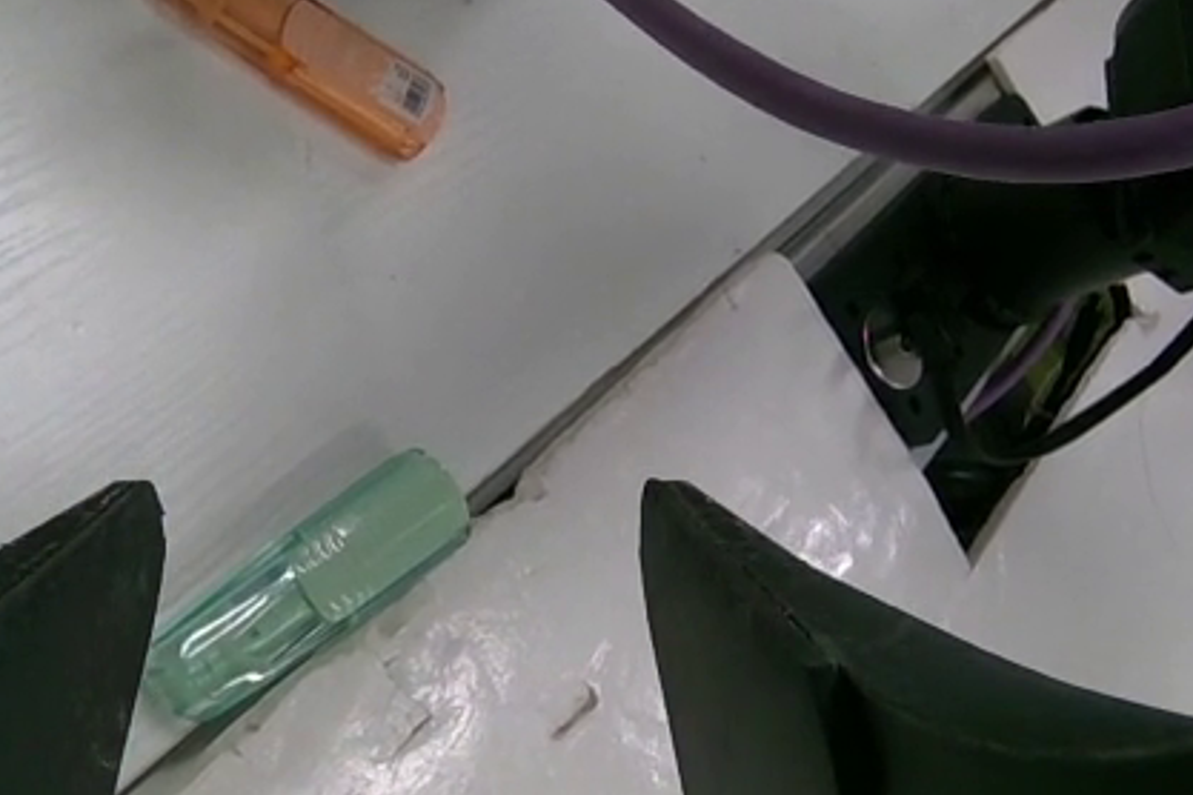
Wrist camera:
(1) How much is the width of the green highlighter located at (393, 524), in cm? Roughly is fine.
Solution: 2 cm
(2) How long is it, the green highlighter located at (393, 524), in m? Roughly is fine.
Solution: 0.08 m
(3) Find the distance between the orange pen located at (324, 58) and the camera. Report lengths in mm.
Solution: 285 mm
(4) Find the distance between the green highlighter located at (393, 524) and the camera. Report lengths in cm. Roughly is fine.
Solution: 26 cm
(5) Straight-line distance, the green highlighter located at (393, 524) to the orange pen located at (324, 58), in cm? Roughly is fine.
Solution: 12 cm
